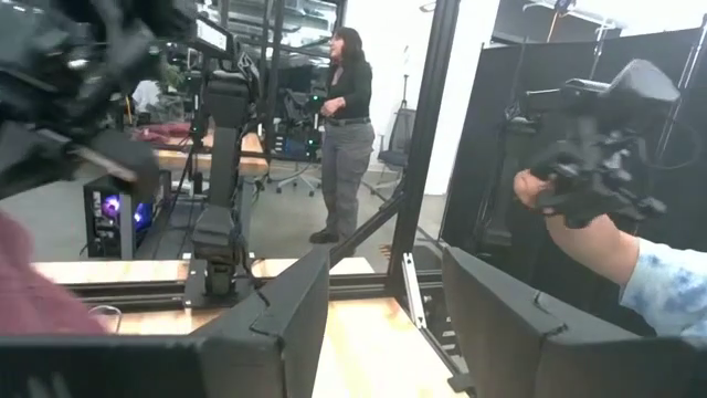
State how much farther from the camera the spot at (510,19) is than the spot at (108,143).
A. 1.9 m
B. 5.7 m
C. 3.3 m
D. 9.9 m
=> C. 3.3 m
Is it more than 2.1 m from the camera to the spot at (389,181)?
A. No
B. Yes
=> B. Yes
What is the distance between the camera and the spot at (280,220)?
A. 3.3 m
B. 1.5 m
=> A. 3.3 m
